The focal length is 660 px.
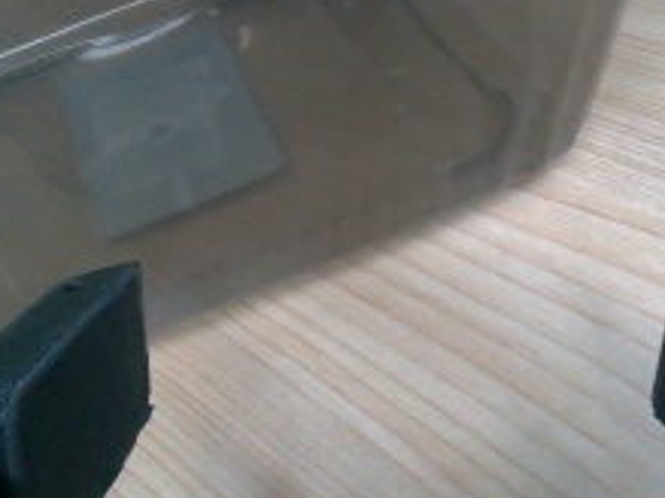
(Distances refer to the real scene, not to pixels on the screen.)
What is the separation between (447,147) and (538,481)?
0.08 metres

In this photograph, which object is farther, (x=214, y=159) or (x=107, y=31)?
(x=107, y=31)

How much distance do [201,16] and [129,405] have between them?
6.25 inches

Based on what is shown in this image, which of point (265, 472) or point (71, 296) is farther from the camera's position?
point (265, 472)

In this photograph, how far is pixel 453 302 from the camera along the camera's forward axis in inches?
5.41

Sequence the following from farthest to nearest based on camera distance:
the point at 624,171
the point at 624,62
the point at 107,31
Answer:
the point at 107,31
the point at 624,62
the point at 624,171

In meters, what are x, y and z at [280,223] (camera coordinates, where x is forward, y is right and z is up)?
(0.157, -0.012, 0.006)

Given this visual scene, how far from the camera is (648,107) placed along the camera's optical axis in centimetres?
16.3

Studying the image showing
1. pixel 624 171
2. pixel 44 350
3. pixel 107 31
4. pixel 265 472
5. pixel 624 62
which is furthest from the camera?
pixel 107 31

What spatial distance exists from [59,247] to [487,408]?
10.6 centimetres

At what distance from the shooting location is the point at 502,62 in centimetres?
18.1

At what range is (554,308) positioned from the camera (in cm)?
13.3

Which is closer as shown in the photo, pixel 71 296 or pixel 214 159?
pixel 71 296

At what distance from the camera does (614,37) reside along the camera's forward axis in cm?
18.2

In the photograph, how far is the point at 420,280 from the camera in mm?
142

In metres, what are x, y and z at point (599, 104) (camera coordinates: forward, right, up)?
(0.166, 0.067, 0.036)

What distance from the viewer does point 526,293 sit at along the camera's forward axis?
0.447ft

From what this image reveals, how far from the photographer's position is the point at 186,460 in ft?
0.41

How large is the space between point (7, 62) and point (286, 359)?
0.474 feet

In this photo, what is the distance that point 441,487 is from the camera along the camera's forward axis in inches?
4.50

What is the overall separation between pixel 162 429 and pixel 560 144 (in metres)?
0.11

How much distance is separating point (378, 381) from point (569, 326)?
0.04 m

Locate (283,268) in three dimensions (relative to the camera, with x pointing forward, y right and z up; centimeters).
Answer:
(14.9, -1.1, -0.5)
